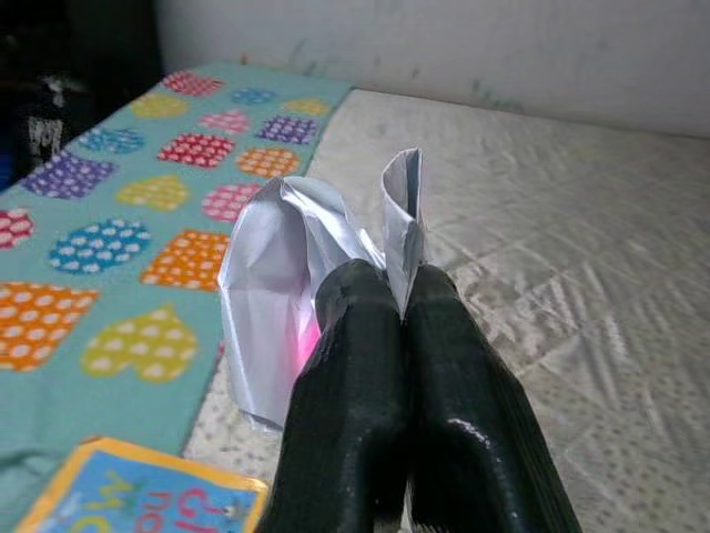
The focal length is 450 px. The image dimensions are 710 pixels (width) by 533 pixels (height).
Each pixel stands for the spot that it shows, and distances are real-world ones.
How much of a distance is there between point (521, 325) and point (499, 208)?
31.1 cm

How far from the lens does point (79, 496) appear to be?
375mm

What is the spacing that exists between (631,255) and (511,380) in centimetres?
84.0

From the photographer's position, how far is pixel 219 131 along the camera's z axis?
3.205 ft

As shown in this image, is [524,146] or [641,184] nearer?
[641,184]

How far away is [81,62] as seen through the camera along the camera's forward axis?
3.465 ft

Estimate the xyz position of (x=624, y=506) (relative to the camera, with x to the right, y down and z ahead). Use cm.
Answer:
(25.2, 22.8, 42.6)

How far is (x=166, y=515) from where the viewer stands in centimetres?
37.3

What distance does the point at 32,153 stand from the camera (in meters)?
1.109

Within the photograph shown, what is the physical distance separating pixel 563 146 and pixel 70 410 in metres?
1.146

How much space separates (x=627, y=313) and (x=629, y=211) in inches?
13.29

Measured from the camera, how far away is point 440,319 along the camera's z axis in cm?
7.0

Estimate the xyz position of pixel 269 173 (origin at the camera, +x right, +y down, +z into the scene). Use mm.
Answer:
(-165, -172, 868)

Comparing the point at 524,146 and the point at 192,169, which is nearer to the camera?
the point at 192,169

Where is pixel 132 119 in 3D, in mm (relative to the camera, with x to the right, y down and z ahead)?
(-478, -310, 971)

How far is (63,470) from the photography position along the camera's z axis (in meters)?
0.391

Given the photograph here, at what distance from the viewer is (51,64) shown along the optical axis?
1.054 metres

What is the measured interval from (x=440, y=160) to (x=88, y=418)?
79.8 cm

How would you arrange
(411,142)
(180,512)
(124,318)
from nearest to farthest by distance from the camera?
(180,512) → (124,318) → (411,142)

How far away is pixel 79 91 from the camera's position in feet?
3.585

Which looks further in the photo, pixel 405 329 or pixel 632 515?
pixel 632 515

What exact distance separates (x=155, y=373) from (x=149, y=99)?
794mm

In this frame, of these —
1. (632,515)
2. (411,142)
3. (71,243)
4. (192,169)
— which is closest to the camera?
(632,515)
